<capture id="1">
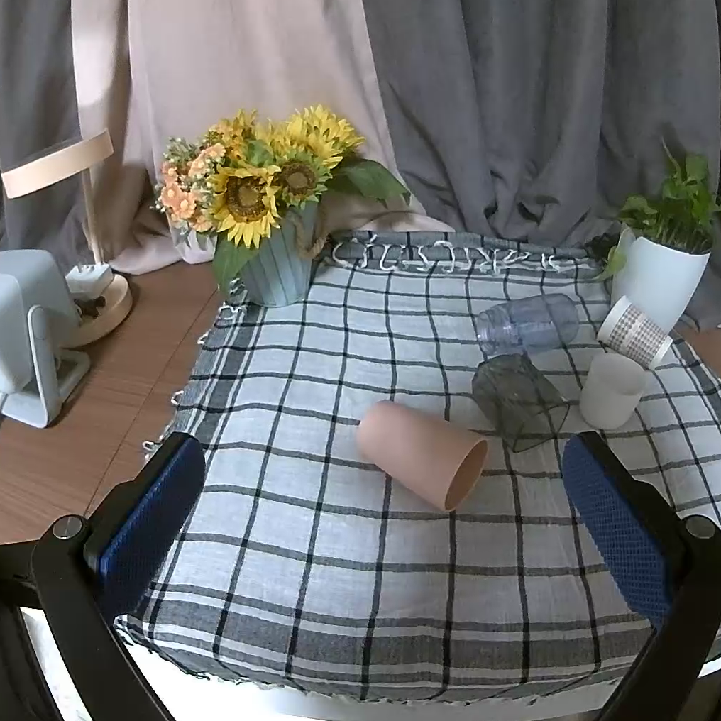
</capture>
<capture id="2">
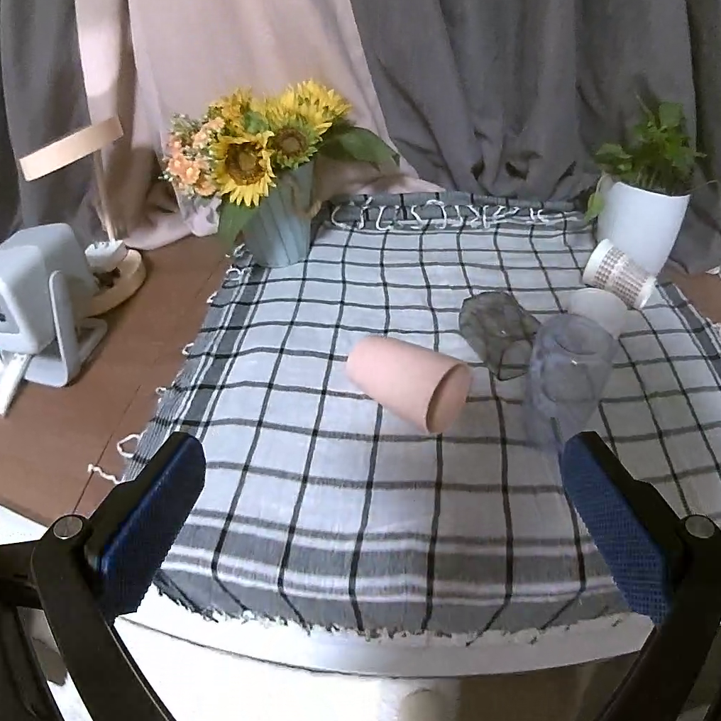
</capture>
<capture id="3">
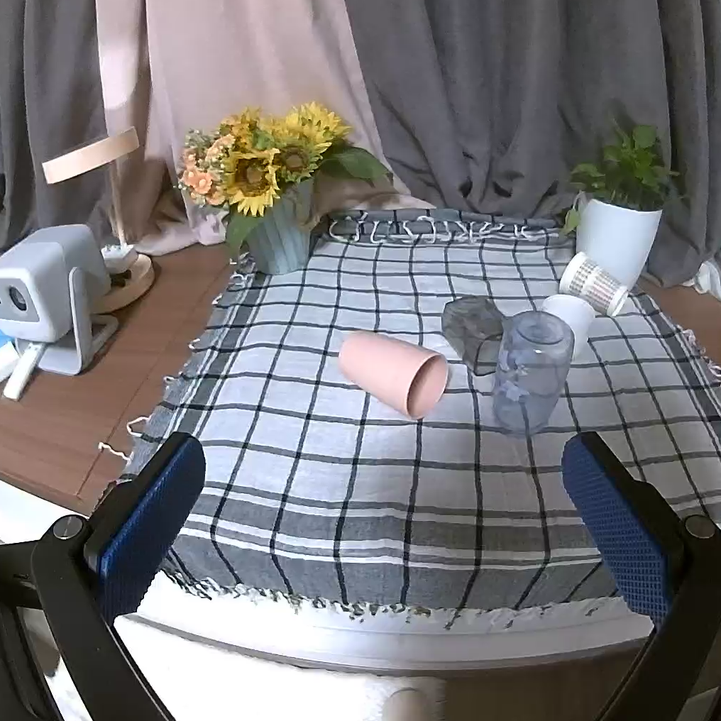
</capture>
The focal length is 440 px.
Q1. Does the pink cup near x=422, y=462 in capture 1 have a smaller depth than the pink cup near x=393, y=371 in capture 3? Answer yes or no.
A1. Yes

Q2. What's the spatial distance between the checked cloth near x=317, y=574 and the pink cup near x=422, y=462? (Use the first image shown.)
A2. 0.130 m

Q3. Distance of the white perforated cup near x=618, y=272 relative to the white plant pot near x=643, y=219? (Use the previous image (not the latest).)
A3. 0.085 m

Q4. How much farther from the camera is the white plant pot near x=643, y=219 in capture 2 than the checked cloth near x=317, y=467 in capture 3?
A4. 0.110 m

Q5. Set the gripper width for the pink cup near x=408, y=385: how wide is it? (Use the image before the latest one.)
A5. 0.067 m

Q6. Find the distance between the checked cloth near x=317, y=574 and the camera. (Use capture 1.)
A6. 0.308 m

